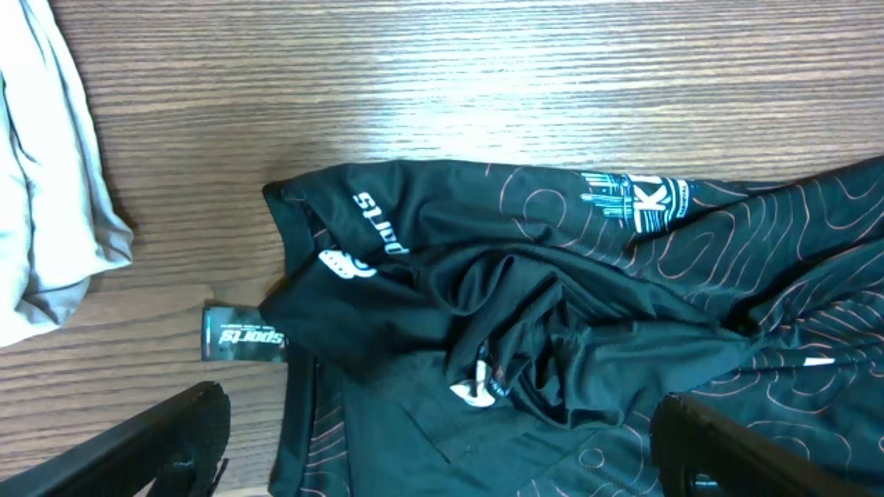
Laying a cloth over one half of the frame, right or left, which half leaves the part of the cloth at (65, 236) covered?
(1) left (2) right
(1)

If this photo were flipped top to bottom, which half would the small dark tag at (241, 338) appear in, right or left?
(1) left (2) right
(1)

